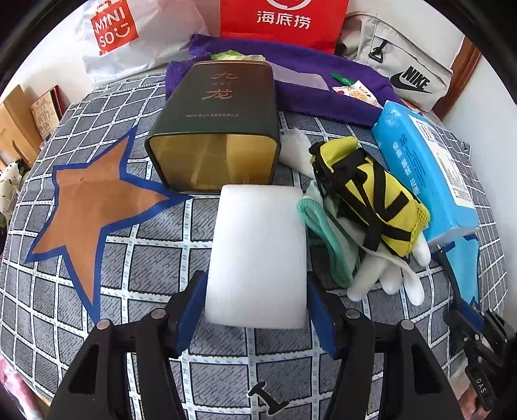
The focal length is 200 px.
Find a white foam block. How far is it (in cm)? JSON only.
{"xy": [257, 271], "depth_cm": 9.4}
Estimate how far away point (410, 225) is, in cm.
10.6
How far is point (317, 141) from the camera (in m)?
0.182
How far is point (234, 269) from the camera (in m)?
0.095
